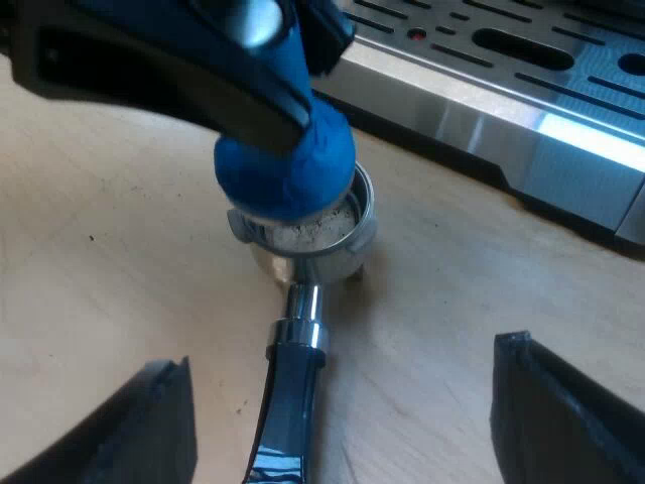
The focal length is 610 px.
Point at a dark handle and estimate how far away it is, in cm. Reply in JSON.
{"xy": [278, 459], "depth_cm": 23.3}
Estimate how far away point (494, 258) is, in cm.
32.0
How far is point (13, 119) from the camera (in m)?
0.41
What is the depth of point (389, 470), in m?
0.26
